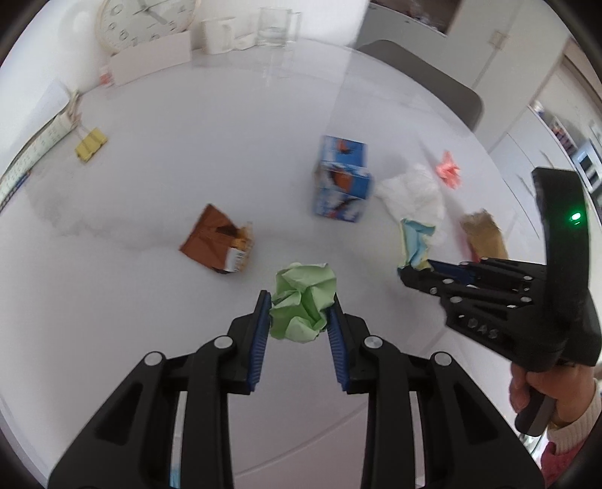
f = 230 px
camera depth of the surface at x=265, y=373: 162mm
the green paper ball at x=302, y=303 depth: 109mm
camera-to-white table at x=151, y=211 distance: 203mm
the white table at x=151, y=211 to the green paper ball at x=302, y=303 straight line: 190mm
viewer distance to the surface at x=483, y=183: 337mm
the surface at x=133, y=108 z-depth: 272mm
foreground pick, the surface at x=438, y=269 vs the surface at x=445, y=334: The surface at x=438, y=269
